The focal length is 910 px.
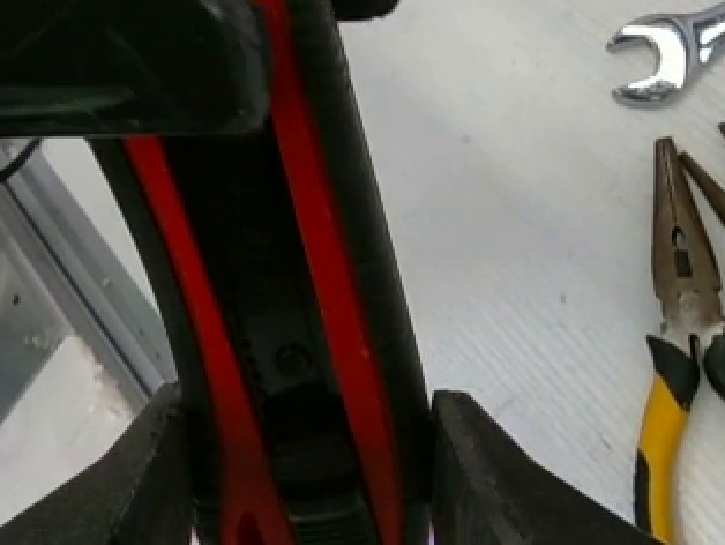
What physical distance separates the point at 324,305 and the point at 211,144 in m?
0.03

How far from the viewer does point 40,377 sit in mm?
464

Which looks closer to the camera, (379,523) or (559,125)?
(379,523)

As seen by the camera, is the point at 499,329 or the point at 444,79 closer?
the point at 499,329

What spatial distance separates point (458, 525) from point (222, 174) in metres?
0.05

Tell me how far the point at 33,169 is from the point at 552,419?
316 millimetres

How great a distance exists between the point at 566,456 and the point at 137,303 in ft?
0.74

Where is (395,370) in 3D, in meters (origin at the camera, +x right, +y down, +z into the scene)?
(0.005, 0.014, 0.132)

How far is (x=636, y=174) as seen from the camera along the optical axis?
0.33 metres

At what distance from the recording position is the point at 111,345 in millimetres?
454

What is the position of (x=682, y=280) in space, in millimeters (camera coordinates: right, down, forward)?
(107, 3, 309)

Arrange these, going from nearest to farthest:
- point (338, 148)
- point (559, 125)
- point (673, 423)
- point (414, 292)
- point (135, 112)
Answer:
point (135, 112) → point (338, 148) → point (673, 423) → point (559, 125) → point (414, 292)

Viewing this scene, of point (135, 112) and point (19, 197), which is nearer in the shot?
point (135, 112)

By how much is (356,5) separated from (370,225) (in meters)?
0.03

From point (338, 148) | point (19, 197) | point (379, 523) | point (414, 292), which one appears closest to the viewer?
point (338, 148)

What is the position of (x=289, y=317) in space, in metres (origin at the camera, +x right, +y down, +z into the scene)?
(-0.010, 0.006, 0.128)

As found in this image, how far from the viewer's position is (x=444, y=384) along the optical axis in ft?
1.18

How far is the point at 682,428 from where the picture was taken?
1.005ft

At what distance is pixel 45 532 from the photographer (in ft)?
0.28

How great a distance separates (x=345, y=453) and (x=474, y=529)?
1.54 inches

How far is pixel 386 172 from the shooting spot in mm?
382

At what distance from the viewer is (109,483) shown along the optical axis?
0.10m

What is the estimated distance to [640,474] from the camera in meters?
0.31
